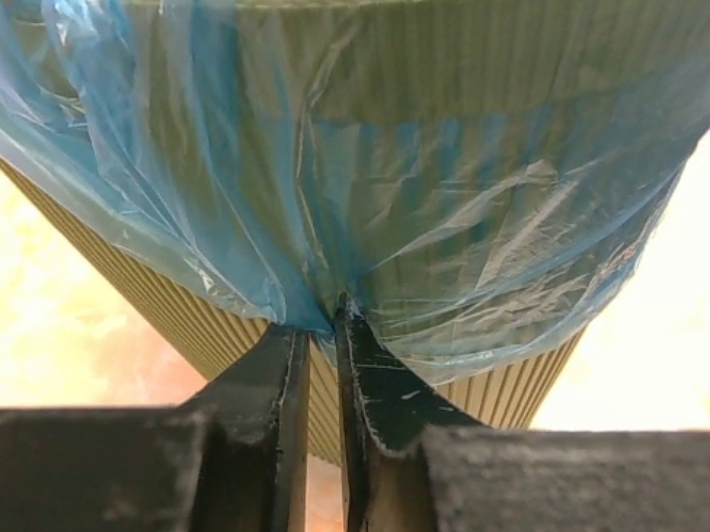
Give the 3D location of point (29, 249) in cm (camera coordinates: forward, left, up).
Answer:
(46.0, 27.4, 1.4)

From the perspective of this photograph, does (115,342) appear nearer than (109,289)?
Yes

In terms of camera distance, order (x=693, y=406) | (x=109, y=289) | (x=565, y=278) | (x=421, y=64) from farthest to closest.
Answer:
(x=109, y=289)
(x=693, y=406)
(x=565, y=278)
(x=421, y=64)

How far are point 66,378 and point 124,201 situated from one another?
1.038 feet

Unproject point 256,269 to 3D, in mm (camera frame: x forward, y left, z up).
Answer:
(118, 21, -1)

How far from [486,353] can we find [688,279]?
0.284 m

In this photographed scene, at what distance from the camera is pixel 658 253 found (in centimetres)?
39.0

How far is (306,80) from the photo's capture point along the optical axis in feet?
0.253

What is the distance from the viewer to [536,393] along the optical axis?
8.59 inches

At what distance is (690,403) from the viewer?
32.9cm

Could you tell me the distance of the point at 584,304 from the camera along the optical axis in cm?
15.4

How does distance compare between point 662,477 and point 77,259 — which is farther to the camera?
point 77,259

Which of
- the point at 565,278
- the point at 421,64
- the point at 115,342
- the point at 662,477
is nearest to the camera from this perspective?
the point at 662,477

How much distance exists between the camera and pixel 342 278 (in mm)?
115

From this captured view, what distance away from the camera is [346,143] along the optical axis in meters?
0.085

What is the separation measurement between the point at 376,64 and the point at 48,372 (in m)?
0.396

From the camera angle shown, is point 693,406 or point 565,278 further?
point 693,406

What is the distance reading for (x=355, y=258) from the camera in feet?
0.358

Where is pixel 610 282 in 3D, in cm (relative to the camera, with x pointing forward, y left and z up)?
(15.1, -6.6, -0.4)

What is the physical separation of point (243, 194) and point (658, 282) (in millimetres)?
351

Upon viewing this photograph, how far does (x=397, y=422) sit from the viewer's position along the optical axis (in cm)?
7.5

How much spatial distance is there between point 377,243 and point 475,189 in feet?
0.067

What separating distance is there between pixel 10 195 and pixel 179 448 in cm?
56.9
